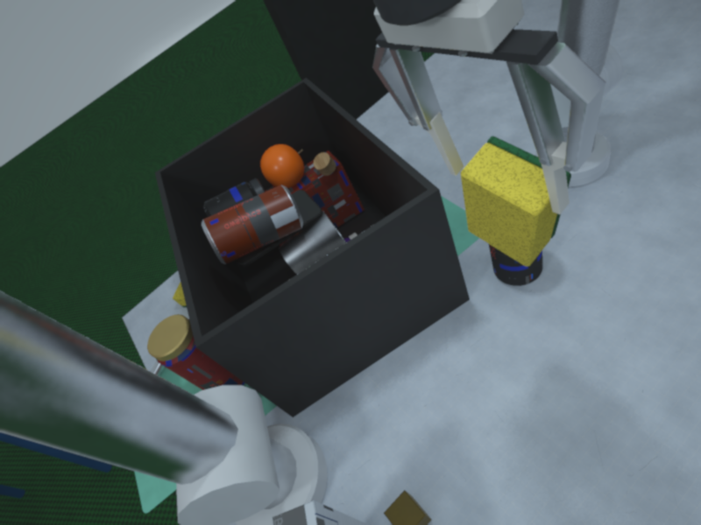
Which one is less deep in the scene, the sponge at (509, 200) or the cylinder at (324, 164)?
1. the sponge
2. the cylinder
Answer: 1. the sponge
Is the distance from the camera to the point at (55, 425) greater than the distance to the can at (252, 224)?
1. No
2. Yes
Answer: 1. No
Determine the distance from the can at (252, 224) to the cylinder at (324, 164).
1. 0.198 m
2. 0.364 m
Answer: 1. 0.198 m
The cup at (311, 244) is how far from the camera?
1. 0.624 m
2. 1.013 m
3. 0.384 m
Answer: 1. 0.624 m
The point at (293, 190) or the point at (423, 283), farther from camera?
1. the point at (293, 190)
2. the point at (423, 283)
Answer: 1. the point at (293, 190)
